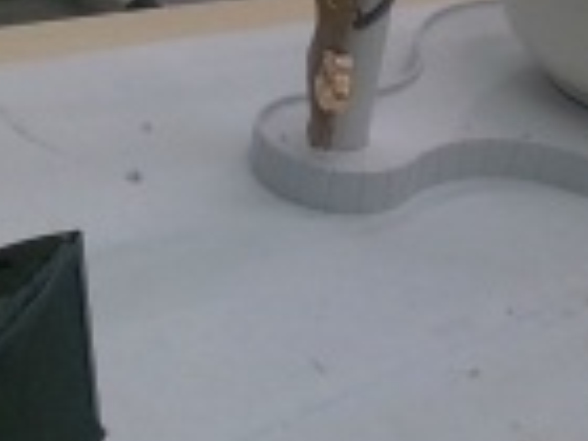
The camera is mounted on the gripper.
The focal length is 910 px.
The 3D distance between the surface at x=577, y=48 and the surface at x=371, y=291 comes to 0.134 meters.
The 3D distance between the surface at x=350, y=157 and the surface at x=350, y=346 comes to 0.082 meters.
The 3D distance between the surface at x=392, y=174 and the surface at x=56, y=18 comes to 1.678 meters.
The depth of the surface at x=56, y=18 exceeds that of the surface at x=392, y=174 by 1.554 meters.
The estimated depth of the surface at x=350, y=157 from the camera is 0.302 meters.
